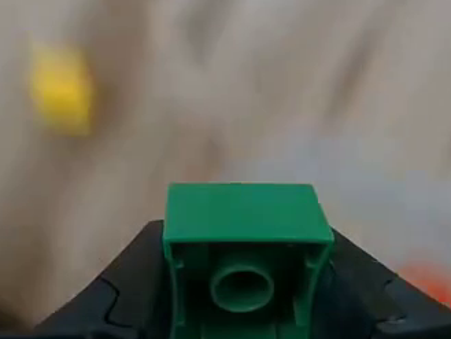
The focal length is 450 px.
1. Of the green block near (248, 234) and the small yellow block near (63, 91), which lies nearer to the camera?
The green block.
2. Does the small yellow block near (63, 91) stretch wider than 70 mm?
No.
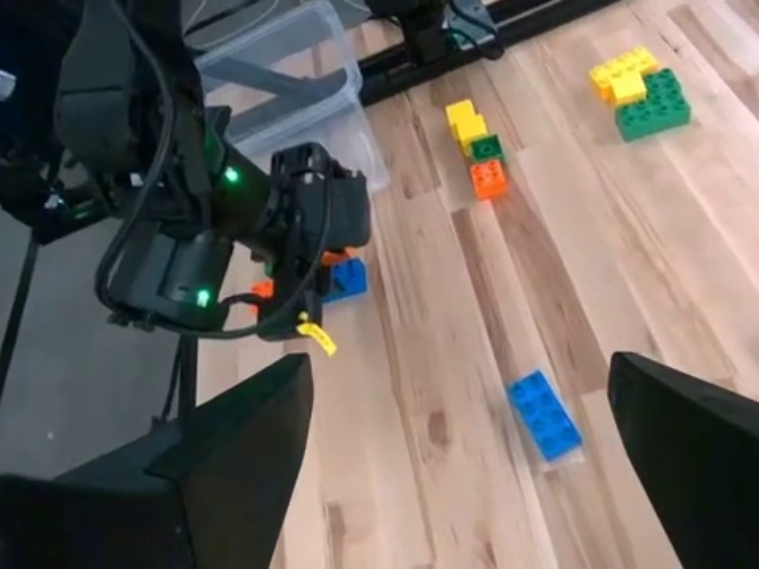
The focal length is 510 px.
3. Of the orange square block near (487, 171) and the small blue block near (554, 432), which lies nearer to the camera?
The small blue block.
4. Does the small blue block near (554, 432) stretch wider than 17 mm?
Yes.
